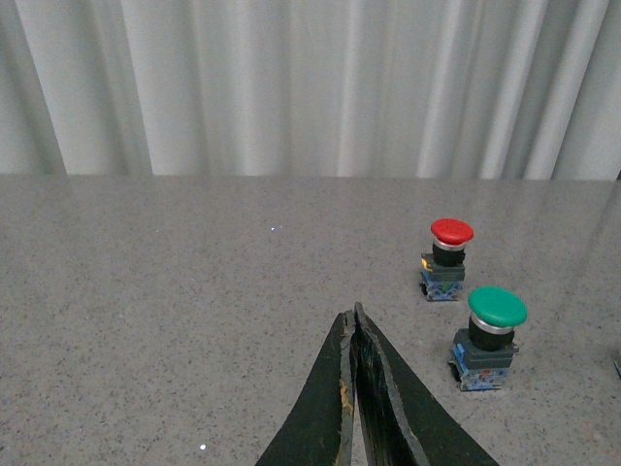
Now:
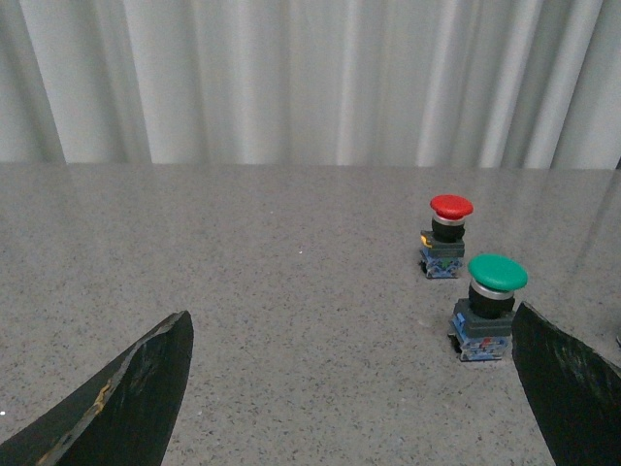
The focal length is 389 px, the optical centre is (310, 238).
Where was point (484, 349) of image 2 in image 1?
[484, 379]
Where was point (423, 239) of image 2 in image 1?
[424, 262]
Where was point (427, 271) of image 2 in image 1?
[427, 293]
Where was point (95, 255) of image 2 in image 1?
[97, 276]
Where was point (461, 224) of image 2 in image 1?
[461, 249]
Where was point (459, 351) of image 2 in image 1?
[459, 381]
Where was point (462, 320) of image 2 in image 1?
[462, 351]
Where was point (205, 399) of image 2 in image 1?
[208, 432]
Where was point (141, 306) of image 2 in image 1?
[143, 331]
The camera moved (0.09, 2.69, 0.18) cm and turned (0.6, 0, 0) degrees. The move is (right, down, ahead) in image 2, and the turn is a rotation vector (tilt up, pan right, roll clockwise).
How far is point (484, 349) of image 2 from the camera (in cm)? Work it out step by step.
In image 1: (484, 379)
Lens distortion: small
Corrected for the turn = (484, 379) rotated by (-0.6, 0, 0) degrees = (485, 384)
Parallax in y = 384 - 349 = 35 px
Pixels from centre = 384 - 238 = 146 px
Depth = (focal length * move down - pixels from centre * move ahead) / parallax = (389 * 2.69 - 146 * 0.18) / 35 = (1046.41 - 26.28) / 35 = 1020.13 / 35 = 29.1 cm
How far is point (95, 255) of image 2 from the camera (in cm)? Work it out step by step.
In image 1: (97, 276)
Lens distortion: small
Corrected for the turn = (97, 276) rotated by (-0.6, 0, 0) degrees = (97, 280)
Parallax in y = 280 - 255 = 25 px
Pixels from centre = 280 - 238 = 42 px
Depth = (focal length * move down - pixels from centre * move ahead) / parallax = (389 * 2.69 - 42 * 0.18) / 25 = (1046.41 - 7.56) / 25 = 1038.85 / 25 = 41.6 cm
